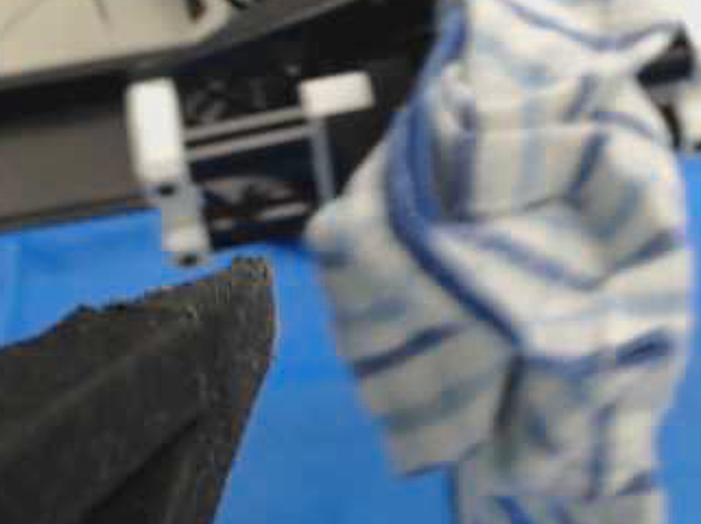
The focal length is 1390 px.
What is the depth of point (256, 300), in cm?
15.9
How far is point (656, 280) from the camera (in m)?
0.24
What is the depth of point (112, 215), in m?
0.79
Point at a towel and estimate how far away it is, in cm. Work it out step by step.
Position in the image: (533, 276)
Edges: (330, 311), (693, 322)
Span in the image = √((693 - 330)² + (322 - 311)²) = 363 px
True span ≈ 6.5 cm
Depth = focal length · true span / span in the image = 1390 · 6.5 / 363 = 24.9 cm
